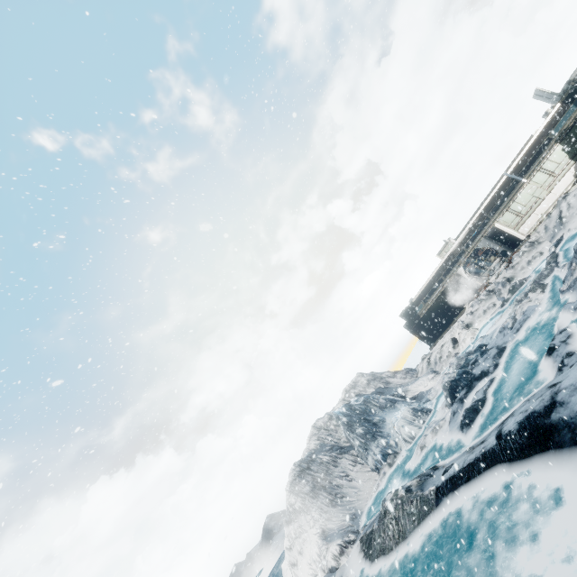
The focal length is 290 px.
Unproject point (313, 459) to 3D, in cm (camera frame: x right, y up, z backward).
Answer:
(218, -1500, -2533)

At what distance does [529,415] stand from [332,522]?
15870 millimetres

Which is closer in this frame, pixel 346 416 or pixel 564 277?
pixel 564 277

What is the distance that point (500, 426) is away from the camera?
10578 millimetres

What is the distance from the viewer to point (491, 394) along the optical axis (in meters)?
14.0

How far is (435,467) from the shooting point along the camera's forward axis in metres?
13.6

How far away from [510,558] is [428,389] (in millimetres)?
18825

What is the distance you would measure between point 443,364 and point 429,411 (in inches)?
275

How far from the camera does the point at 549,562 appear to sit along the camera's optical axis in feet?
20.6

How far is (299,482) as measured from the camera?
75.2 feet

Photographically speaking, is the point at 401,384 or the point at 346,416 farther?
the point at 401,384

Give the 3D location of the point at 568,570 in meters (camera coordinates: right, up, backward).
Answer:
(5.62, -5.65, -5.79)

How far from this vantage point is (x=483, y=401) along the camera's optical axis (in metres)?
13.7

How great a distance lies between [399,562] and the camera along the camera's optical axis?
11.4m

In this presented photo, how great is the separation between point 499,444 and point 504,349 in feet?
25.8

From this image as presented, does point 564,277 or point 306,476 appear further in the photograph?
point 306,476

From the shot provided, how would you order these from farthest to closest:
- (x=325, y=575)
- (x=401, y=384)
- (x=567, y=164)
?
(x=401, y=384) > (x=567, y=164) > (x=325, y=575)

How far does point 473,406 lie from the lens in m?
13.8

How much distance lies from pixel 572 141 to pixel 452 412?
23.3 metres

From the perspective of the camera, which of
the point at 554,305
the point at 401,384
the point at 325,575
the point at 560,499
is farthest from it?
the point at 401,384

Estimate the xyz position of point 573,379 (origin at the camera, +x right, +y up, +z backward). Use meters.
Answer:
(8.54, -2.71, -8.63)

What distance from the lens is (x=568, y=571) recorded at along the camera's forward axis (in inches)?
227

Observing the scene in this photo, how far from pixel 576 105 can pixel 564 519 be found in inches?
1173
